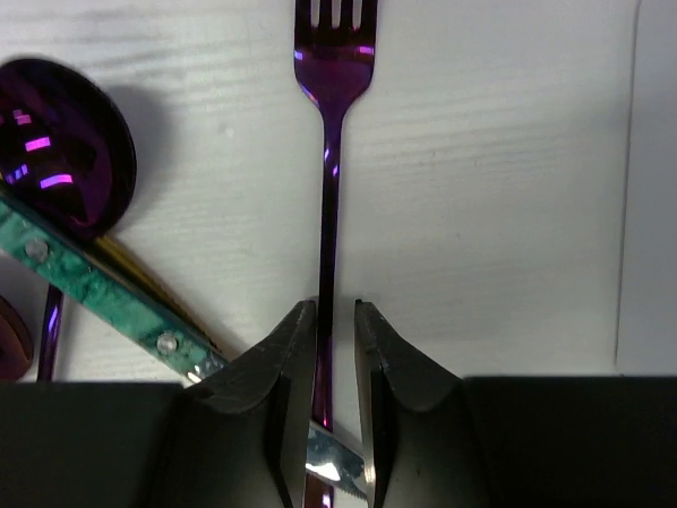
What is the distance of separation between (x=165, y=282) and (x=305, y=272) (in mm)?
46

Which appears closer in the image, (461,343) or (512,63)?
(512,63)

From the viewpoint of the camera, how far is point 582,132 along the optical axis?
139mm

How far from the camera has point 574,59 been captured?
5.24 inches

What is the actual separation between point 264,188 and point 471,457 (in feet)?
0.387

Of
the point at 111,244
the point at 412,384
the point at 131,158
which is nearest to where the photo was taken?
the point at 412,384

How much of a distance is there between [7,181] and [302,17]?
94mm

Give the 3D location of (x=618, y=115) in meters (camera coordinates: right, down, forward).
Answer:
(0.087, -0.043, 0.138)

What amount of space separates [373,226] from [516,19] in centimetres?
7.4

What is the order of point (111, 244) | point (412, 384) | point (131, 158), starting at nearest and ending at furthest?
point (412, 384), point (131, 158), point (111, 244)

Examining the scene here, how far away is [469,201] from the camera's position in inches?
5.63

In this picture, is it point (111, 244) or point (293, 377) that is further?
point (111, 244)

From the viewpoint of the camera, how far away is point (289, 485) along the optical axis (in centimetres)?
7.4

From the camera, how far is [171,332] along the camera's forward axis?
0.454 feet

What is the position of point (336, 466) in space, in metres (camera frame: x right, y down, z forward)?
(-0.001, 0.077, 0.161)

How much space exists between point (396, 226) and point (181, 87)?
0.078 m

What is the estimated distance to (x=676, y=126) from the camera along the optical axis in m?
0.133

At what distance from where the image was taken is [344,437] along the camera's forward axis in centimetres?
16.4

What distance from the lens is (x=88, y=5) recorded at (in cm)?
12.3

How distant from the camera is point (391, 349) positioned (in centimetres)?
9.7

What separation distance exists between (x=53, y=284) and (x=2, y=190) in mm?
30

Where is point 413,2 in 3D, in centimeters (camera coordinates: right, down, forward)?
(2.2, -7.2, 12.7)

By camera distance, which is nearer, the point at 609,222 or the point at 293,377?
the point at 293,377
